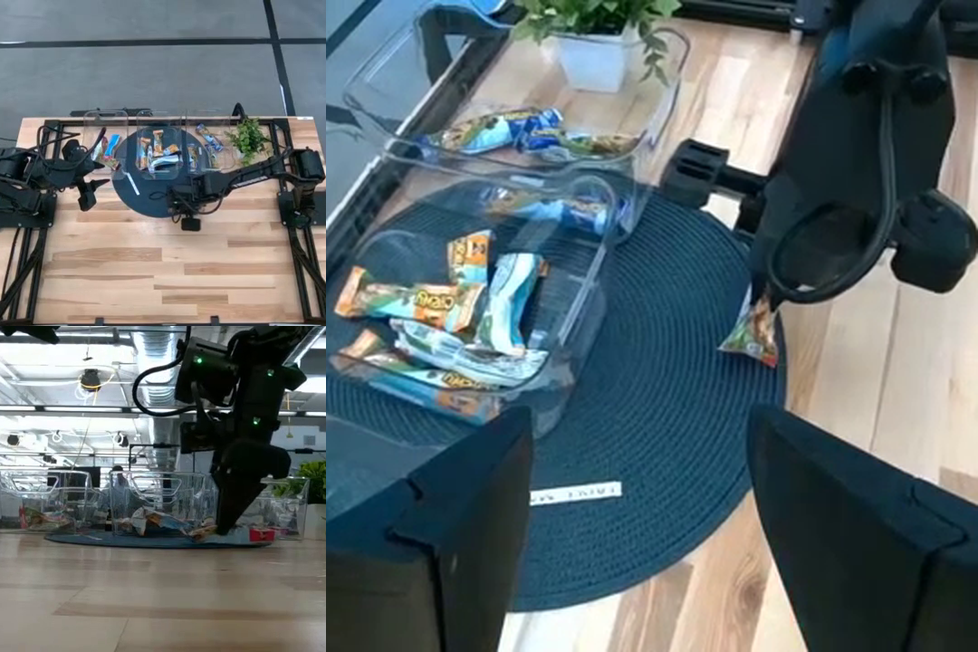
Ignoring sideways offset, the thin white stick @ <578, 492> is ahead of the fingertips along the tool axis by 9.2 inches.
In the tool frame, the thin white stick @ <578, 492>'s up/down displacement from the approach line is 7.0 inches down.
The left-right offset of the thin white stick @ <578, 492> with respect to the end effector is 0.8 inches to the left.
